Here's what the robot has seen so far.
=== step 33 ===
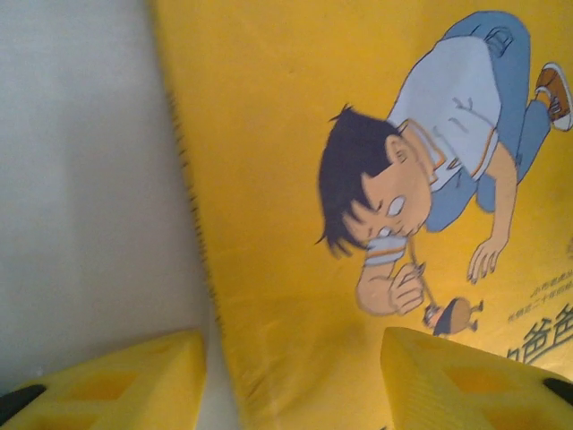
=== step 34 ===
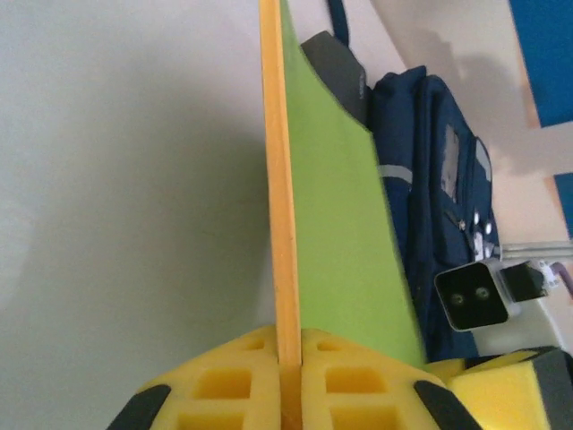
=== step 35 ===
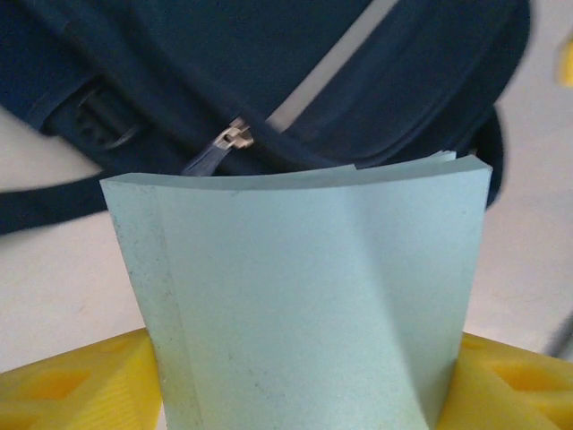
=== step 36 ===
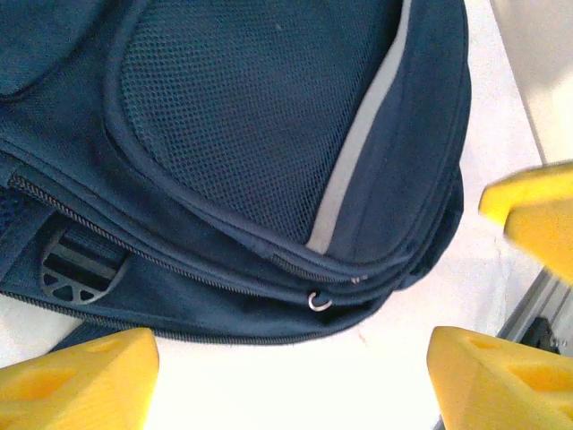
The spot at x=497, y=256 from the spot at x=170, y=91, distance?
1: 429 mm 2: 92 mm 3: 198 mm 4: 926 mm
1
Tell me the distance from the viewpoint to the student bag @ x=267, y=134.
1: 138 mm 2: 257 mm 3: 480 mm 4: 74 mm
1
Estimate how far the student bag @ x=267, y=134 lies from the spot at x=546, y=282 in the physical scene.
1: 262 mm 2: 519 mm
2
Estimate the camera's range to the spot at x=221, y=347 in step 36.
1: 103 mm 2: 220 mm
2
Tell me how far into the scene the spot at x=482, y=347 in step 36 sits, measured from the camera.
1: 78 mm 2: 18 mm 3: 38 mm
1
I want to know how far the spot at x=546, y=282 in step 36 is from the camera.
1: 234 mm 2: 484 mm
2
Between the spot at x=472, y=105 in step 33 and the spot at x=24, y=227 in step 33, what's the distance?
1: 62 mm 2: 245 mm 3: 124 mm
3
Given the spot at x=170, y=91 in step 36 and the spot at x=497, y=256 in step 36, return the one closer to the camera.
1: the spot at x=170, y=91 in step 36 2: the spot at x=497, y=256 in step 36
1
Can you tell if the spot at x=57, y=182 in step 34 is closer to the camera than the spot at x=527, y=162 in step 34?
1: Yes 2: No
1
